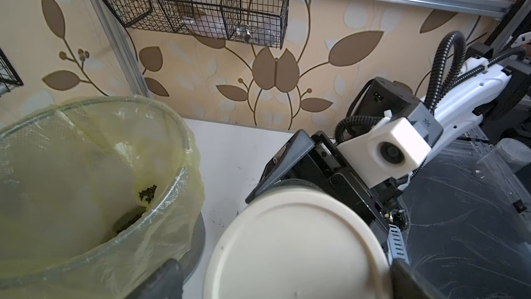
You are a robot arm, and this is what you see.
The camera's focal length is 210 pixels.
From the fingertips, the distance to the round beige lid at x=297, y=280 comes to 0.007 meters.
